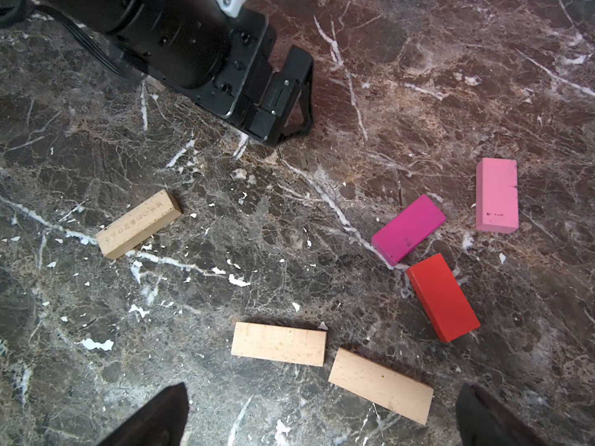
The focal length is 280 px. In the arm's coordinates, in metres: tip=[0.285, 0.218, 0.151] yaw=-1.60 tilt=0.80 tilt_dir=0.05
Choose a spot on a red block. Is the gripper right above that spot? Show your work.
Red block: pixel (443, 297)
Where the gripper would land: (334, 369)
Gap right in the picture ≈ 0.088 m
Gap up in the picture ≈ 0.051 m
Picture right, in the arm's axes = (cos(yaw), sin(yaw)) = (cos(-1.60), sin(-1.60)) = (-0.029, -1.000)
Picture up, in the arm's axes = (-sin(yaw), cos(yaw)) = (1.000, -0.029)
Move = gap right × picture right + gap up × picture up = 0.088 × (-0.029, -1.000) + 0.051 × (1.000, -0.029) = (0.048, -0.089) m
Target = tip + move = (0.285, 0.218) + (0.048, -0.089) = (0.333, 0.129) m
Length of the move = √(0.048² + (-0.089)²) = 0.101 m
Lined up (within 0.02 m)? 0.101 ≥ 0.02, so no
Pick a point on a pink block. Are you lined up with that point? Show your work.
Pink block: pixel (496, 194)
Where the gripper would land: (334, 369)
Gap right in the picture ≈ 0.142 m
Gap up in the picture ≈ 0.132 m
Picture right, in the arm's axes = (cos(yaw), sin(yaw)) = (cos(-1.60), sin(-1.60)) = (-0.029, -1.000)
Picture up, in the arm's axes = (-sin(yaw), cos(yaw)) = (1.000, -0.029)
Move = gap right × picture right + gap up × picture up = 0.142 × (-0.029, -1.000) + 0.132 × (1.000, -0.029) = (0.128, -0.146) m
Target = tip + move = (0.285, 0.218) + (0.128, -0.146) = (0.413, 0.072) m
Length of the move = √(0.128² + (-0.146)²) = 0.194 m
Lined up (within 0.02 m)? 0.194 ≥ 0.02, so no
